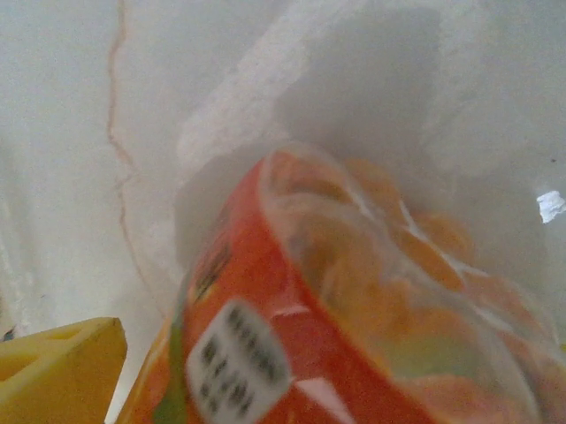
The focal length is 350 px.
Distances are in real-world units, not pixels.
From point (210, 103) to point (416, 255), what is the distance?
0.06 m

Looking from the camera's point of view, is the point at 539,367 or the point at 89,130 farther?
the point at 89,130

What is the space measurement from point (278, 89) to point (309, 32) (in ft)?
0.04

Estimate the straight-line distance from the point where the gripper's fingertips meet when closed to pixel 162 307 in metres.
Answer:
0.04

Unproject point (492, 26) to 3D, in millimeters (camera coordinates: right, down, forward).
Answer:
(40, -36, 66)

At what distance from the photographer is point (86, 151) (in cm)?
9.5

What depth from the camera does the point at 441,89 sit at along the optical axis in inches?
2.82

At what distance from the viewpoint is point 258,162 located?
83 mm

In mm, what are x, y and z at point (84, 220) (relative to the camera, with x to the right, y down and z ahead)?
(-59, 3, 104)

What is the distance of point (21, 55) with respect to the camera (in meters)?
0.09

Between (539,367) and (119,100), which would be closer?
(539,367)

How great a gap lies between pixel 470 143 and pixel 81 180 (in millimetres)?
101

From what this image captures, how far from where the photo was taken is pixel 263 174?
0.08m

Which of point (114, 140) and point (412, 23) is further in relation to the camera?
point (114, 140)

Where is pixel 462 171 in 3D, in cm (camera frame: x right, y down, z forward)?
(4.0, -0.9, 7.7)

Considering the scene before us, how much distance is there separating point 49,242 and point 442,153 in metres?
0.12

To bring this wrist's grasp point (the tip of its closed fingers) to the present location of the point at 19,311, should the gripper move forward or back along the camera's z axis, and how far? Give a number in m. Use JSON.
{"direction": "forward", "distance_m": 0.032}

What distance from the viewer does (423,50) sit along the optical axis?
7.0 cm

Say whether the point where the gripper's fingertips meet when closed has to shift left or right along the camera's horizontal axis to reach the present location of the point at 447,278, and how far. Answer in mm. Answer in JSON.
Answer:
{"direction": "right", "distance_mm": 34}

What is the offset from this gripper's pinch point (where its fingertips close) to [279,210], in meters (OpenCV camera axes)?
(-0.002, -0.034, -0.028)

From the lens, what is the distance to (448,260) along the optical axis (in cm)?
7.6

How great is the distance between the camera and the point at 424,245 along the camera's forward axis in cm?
7.5

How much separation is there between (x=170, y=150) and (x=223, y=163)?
0.048 ft

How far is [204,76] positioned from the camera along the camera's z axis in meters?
0.08

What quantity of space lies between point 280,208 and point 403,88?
1.45 inches
